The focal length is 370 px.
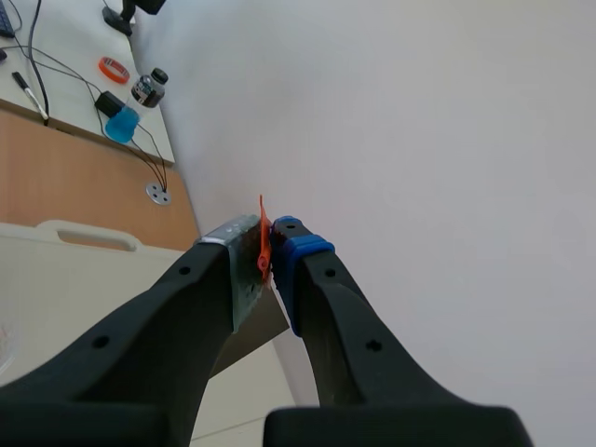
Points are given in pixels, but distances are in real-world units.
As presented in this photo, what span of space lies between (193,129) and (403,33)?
665 mm

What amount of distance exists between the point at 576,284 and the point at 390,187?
1.057 ft

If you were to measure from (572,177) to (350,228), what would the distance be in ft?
1.203

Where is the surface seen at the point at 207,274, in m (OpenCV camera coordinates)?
(-0.024, 0.013, 0.091)

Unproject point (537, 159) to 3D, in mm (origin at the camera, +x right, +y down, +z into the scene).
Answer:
(353, -93, 545)

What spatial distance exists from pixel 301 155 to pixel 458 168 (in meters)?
0.347

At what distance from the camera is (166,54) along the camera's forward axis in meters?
1.275

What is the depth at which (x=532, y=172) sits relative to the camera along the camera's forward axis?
0.547 metres

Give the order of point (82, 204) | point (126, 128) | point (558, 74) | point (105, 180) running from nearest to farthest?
point (558, 74)
point (82, 204)
point (105, 180)
point (126, 128)

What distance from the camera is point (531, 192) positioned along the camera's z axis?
21.45 inches

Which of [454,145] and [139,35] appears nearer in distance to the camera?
[454,145]

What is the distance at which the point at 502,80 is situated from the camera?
0.588m

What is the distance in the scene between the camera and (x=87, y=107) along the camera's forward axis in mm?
940

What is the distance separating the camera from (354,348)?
64 millimetres

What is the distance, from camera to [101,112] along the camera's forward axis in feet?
3.178

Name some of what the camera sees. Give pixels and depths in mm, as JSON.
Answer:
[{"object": "orange handle", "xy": [264, 244], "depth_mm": 126}]

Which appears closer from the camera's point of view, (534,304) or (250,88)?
(534,304)

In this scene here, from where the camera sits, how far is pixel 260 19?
0.986 metres
